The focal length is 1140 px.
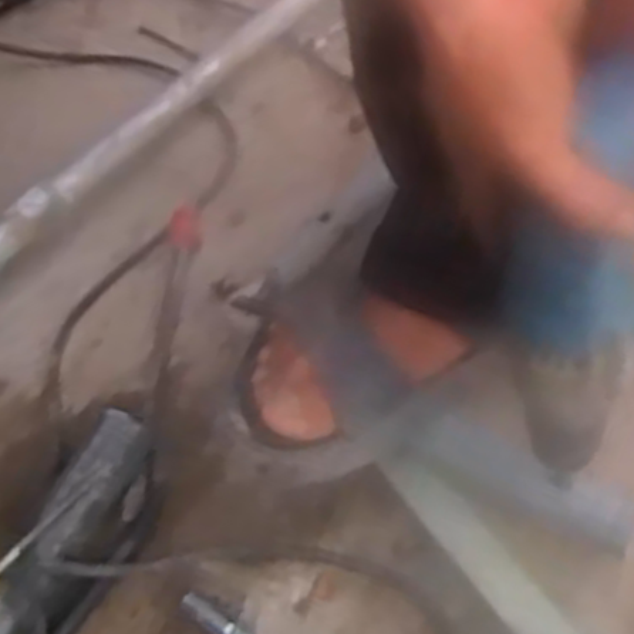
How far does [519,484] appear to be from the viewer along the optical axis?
0.634 m

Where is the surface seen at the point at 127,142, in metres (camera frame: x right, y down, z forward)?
(-0.152, -0.142, 0.940)

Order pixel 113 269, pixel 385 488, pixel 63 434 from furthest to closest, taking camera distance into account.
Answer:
pixel 113 269, pixel 63 434, pixel 385 488

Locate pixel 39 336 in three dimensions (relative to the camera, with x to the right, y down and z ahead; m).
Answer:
(-0.201, 0.013, 0.860)

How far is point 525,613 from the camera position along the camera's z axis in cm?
60.0

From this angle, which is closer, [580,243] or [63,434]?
[580,243]

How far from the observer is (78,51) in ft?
3.561

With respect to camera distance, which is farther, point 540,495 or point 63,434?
point 63,434

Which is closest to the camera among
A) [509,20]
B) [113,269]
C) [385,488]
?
[509,20]

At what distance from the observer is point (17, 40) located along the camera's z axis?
1116mm

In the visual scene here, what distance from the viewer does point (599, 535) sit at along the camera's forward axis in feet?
2.012

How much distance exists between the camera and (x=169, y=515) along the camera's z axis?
28.59 inches

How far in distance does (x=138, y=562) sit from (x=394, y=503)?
6.24 inches

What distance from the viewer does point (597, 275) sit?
45.9 centimetres

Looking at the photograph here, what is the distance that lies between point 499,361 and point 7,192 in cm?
49.6

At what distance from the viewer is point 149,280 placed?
2.839ft

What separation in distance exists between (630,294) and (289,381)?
23.4 cm

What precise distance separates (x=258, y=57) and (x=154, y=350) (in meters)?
0.322

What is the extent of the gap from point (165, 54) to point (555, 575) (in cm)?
62.8

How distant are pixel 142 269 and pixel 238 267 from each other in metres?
0.074

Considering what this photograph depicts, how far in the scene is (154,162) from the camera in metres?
0.979

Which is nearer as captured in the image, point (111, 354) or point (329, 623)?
point (329, 623)

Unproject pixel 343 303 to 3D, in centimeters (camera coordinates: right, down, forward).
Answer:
(1.6, -0.8, 68.2)
